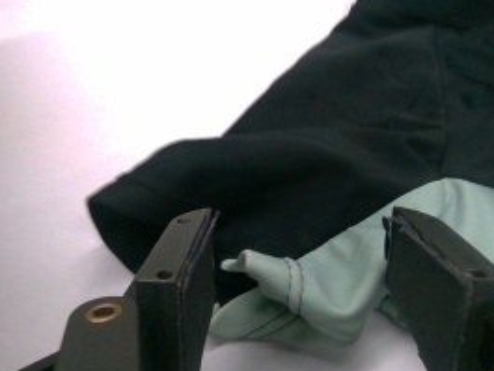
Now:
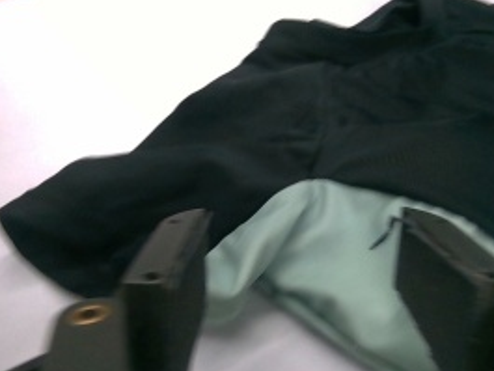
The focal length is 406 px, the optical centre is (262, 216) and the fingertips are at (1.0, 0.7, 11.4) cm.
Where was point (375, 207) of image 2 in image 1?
out of view
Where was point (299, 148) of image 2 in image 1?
[422, 138]
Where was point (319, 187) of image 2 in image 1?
[453, 187]
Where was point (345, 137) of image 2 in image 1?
[477, 122]
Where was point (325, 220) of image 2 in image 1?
[466, 229]
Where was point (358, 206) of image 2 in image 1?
out of view
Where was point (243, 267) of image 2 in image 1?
[364, 279]
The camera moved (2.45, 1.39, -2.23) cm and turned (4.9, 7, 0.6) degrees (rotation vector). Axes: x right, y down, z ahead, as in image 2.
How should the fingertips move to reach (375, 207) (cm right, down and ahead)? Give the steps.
In image 1: out of view, so can't triangulate
Estimated depth ≈ 15.9 cm
Right of the camera = (x − centre x) × depth ÷ focal length = (375 − 262) × 15.9 ÷ 406 = 4.4 cm
Down from the camera = (y − centre y) × depth ÷ focal length = (207 − 216) × 15.9 ÷ 406 = -0.4 cm
From the fingertips = (right, down, depth) − fingertips = (4.4, -0.4, 15.9) − (1.0, 0.7, 11.4) = (3.4, -1.1, 4.5) cm
If I closed now, would that point be between the fingertips? no
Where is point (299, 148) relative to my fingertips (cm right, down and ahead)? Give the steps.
In image 1: (422, 138)
Lens distortion: small
Corrected for the turn = (422, 138) rotated by (-4.9, -7, -0.6) degrees = (365, 175)
Parallax in x = 365 − 299 = 66 px
Pixels from centre = 365 − 262 = 103 px
Depth = (focal length × move right − pixels from centre × move ahead) ÷ parallax = (406 × 2.45 − 103 × (-2.23)) ÷ 66 = (994.7 − (-229.69)) ÷ 66 = 1224.39 ÷ 66 = 18.6 cm
Right of the camera = (x − centre x) × depth ÷ focal length = (299 − 262) × 18.6 ÷ 406 = 1.7 cm
Down from the camera = (y − centre y) × depth ÷ focal length = (148 − 216) × 18.6 ÷ 406 = -3.1 cm
From the fingertips = (right, down, depth) − fingertips = (1.7, -3.1, 18.6) − (1.0, 0.7, 11.4) = (0.7, -3.8, 7.2) cm
If I closed now, would that point be between the fingertips? no
